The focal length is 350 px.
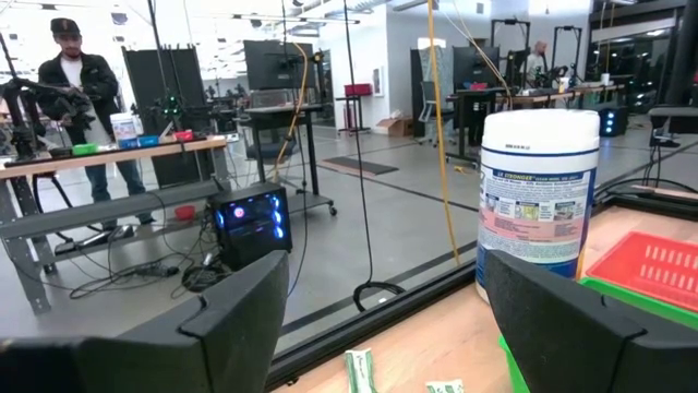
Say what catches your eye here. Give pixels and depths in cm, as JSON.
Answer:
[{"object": "table", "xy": [384, 318], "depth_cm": 37.6}]

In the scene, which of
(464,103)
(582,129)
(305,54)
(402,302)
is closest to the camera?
(582,129)

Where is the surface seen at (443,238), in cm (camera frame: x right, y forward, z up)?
(54.7, 211.6, -23.0)

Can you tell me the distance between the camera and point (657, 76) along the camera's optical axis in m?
4.18

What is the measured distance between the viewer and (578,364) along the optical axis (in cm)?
6.8

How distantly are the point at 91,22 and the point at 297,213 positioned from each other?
3.16m

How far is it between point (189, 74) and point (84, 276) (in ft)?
4.41

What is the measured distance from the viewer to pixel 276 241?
6.737ft

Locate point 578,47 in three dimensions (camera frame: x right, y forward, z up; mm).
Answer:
(2810, 4332, 1890)

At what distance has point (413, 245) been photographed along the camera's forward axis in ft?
6.79

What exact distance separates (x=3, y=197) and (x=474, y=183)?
2.96 metres

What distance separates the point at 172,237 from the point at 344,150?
2633 millimetres

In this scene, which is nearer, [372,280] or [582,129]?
[582,129]

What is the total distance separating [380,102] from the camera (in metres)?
5.36

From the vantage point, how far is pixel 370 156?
4253 millimetres

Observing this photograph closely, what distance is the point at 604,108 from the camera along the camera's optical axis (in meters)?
4.15

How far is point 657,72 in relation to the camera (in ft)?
13.70

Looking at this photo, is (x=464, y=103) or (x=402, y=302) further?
(x=464, y=103)
